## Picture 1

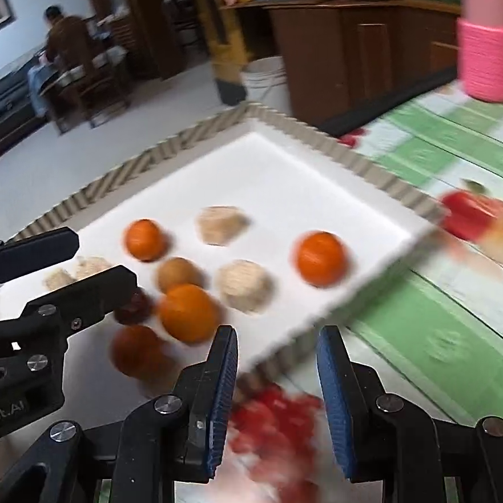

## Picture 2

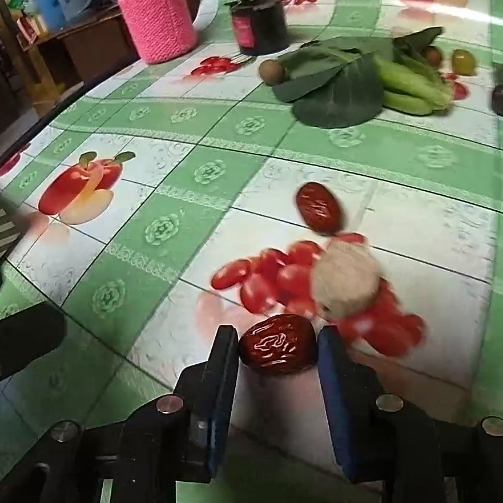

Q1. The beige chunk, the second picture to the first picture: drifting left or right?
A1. Left

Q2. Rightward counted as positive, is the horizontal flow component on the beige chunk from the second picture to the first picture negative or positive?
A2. Negative

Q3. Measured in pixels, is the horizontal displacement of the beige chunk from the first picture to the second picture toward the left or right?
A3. Right

